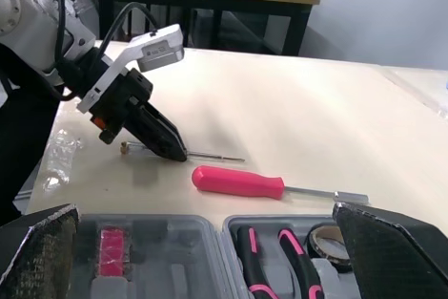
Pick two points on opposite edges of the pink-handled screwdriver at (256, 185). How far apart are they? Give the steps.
Actual span ≈ 17.3 cm
Edges: (192, 176), (368, 201)
Apparent span = √((368 − 192)² + (201 − 176)²) = 178 px
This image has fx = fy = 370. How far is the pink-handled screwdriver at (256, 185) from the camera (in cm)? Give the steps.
Distance from the camera = focal length × actual span ÷ apparent span = 370 × 17.3 ÷ 178 = 36.0 cm
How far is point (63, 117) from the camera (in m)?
0.45
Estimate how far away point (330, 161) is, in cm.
41.4
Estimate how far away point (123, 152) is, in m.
0.39
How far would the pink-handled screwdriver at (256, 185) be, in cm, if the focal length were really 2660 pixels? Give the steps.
Distance from the camera = focal length × actual span ÷ apparent span = 2660 × 17.3 ÷ 178 = 258.5 cm
